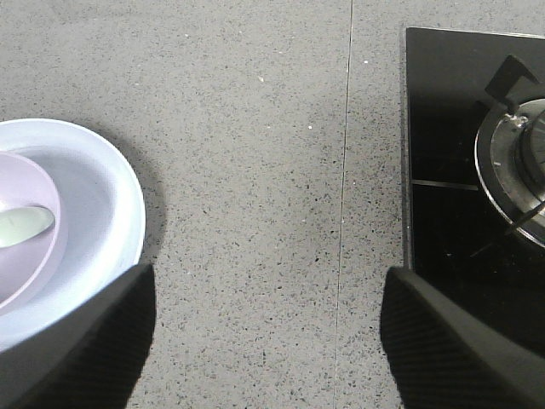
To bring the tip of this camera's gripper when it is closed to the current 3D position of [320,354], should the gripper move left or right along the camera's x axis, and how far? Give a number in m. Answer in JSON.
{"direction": "right", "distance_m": 0.036}

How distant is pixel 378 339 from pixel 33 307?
0.892 ft

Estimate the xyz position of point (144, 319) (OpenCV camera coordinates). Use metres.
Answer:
(-0.033, 0.033, 0.108)

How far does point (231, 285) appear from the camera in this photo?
0.348 m

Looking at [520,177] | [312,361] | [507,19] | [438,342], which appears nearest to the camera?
[438,342]

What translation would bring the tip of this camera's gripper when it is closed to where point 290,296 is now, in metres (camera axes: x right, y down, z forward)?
(0.014, 0.056, 0.224)

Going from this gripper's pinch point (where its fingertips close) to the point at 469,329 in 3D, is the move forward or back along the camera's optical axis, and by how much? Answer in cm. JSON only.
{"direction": "back", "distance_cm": 3.6}

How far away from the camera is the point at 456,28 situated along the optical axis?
481 millimetres

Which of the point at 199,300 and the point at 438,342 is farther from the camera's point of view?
the point at 199,300

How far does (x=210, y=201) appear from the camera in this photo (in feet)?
1.257

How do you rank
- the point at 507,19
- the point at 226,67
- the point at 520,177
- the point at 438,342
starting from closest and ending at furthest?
the point at 438,342, the point at 520,177, the point at 226,67, the point at 507,19

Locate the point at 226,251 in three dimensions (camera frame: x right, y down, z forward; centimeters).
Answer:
(-4.0, 5.1, 36.1)

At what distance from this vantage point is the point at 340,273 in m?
0.354

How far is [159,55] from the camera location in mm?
464

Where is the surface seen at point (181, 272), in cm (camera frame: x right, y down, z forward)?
(-7.7, 6.7, 35.3)

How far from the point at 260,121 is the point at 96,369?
1.174 feet

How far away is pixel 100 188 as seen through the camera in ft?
1.235

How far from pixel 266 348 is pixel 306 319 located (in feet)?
0.127

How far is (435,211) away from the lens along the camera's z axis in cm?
37.7

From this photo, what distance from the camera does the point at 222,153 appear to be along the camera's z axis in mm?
406

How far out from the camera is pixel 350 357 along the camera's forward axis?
0.325 meters

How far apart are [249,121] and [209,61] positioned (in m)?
0.092

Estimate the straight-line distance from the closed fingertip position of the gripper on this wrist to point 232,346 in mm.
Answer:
227

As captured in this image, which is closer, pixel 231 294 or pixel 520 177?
pixel 231 294

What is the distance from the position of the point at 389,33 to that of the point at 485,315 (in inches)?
12.34

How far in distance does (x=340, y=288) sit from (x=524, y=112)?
0.254m

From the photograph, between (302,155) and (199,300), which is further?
(302,155)
